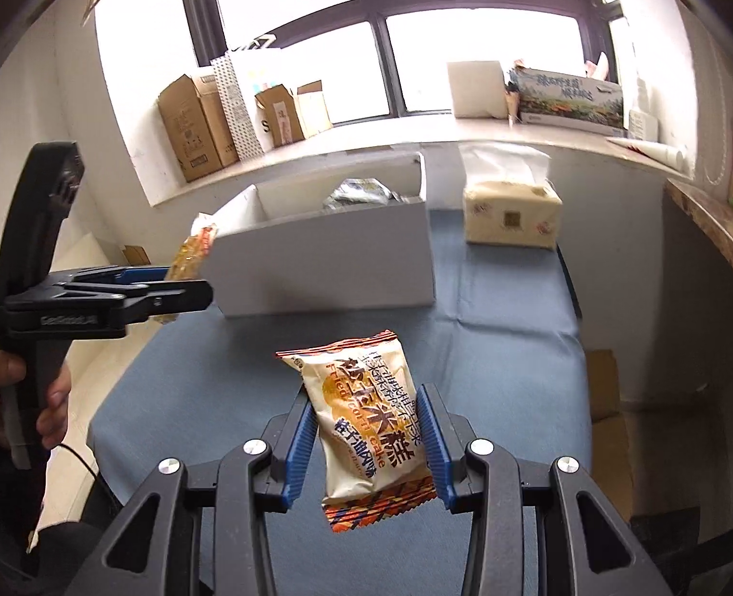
(1) Would you say the tissue pack @ (513, 216) or the spot at pixel (145, 263) is farther from the camera?
Solution: spot at pixel (145, 263)
(2) Compare the spot at pixel (458, 204) with the spot at pixel (483, 334): which one is closer to the camera?
Solution: spot at pixel (483, 334)
(3) In this picture, how far from the camera is the spot at pixel (490, 351)? Use millimeters. Roughly is fine. Just the number.
Solution: 248
